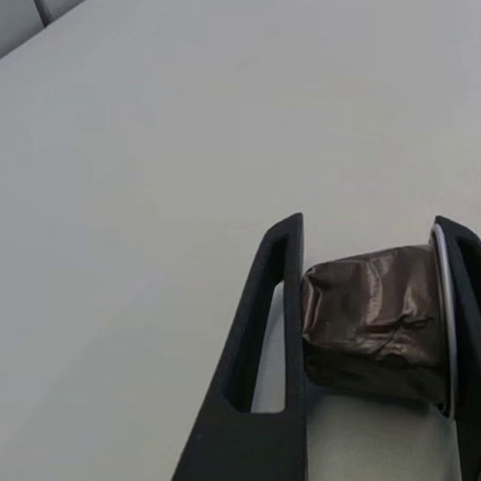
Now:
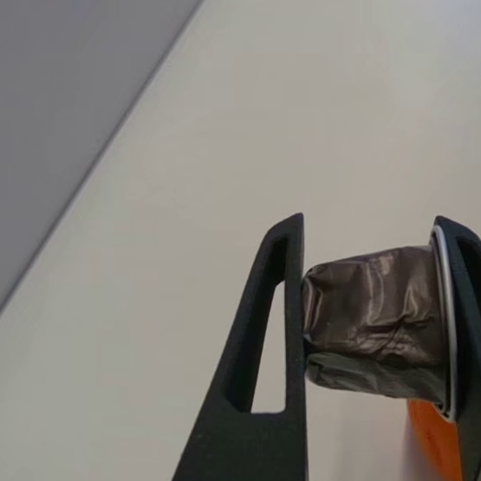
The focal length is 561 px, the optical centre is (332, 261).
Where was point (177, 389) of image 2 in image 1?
[360, 18]
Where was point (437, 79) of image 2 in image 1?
out of view
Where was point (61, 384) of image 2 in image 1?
[223, 2]
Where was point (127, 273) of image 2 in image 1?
out of view
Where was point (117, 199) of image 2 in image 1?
out of view
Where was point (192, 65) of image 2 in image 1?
out of view
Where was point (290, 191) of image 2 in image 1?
out of view
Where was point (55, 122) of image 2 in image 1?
out of view
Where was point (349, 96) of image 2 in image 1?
out of view
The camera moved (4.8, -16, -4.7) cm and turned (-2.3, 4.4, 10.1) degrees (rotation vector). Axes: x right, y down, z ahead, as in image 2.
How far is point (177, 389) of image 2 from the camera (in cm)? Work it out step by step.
In image 1: (360, 18)
Lens distortion: small
With the camera's turn undone = (360, 18) rotated by (2.3, -4.4, -10.1) degrees = (271, -7)
Parallax in y = -7 − 389 = -396 px
Pixels from centre = -7 − 261 = -268 px
Depth = (focal length × move down − pixels from centre × move ahead) ÷ parallax = (561 × (-16) − (-268) × (-4.7)) ÷ (-396) = (-8976 − 1259.6) ÷ (-396) = -10235.6 ÷ (-396) = 25.8 cm
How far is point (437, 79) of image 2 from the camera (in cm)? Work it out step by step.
In image 1: out of view, so can't triangulate
Estimated depth ≈ 37.9 cm
